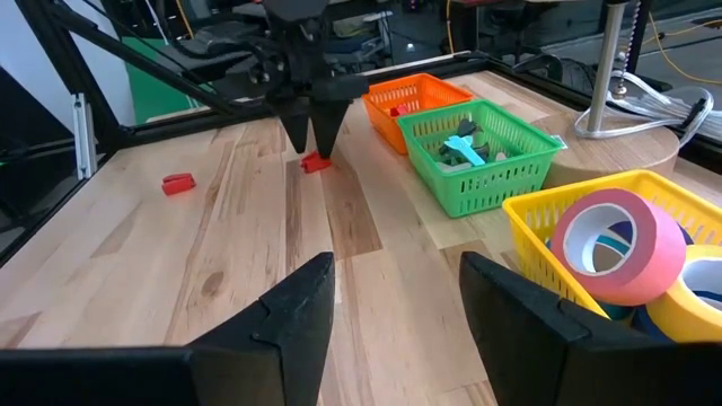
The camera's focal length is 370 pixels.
**Question:** The spot at pixel (10, 71) — depth? No need to be exact.
**Answer:** 94 in.

**Question:** When you look at this picture and think about how far things are from the camera, which would you say is nearer, the spot at pixel (106, 255) or the spot at pixel (520, 87)?
**Answer:** The spot at pixel (106, 255).

**Question:** Range to the spot at pixel (196, 165)? No need to be exact.
**Answer:** 22 in.

**Question:** Can you tell how far the spot at pixel (38, 162) is from the camera? No need to be exact.
**Answer:** 25 in.

**Question:** camera to the spot at pixel (332, 191) distance pls
No need to be exact.
**Answer:** 17 in.

**Question:** Let me know the depth of the spot at pixel (648, 296). No need to be exact.
**Answer:** 7 in.

